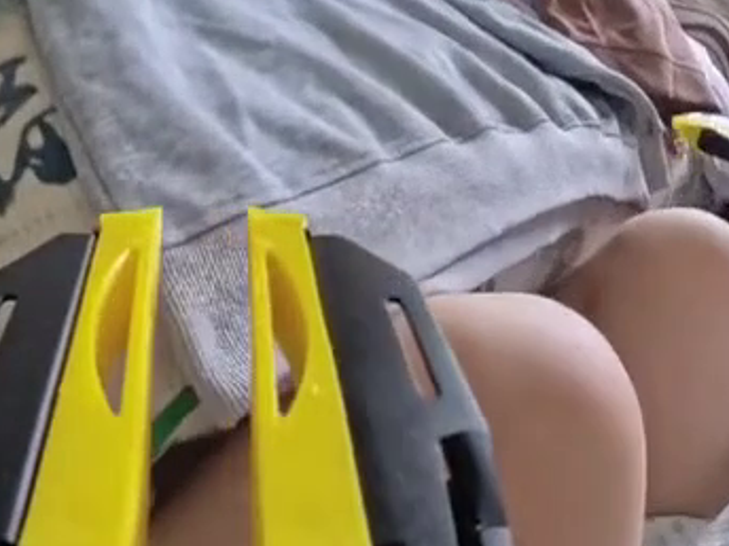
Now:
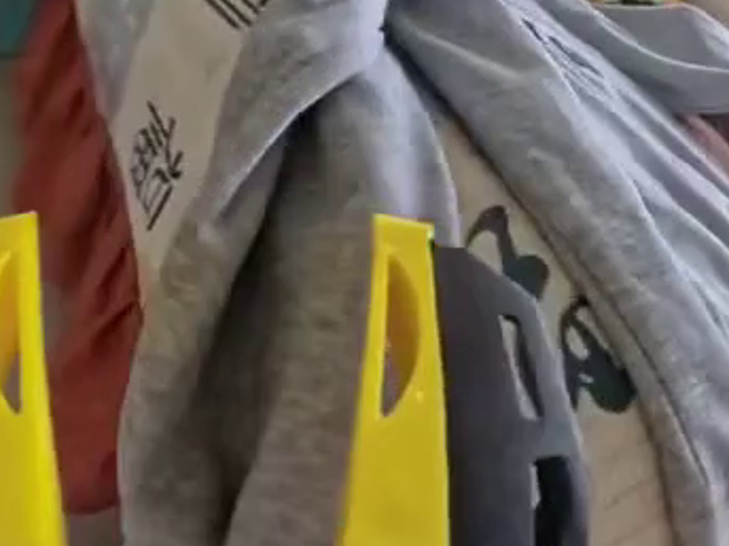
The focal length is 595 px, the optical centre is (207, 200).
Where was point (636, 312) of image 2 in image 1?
[95, 100]
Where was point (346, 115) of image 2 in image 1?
out of view
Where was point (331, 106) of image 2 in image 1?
out of view
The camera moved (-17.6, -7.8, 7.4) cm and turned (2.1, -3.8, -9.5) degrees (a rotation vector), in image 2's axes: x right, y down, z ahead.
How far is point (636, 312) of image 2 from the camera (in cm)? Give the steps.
In image 1: (95, 100)
Lens distortion: too large to triangulate
Depth by eye ≈ 17.6 cm
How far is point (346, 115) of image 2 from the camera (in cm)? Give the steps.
In image 1: out of view, so can't triangulate
Depth by eye ≈ 21.4 cm
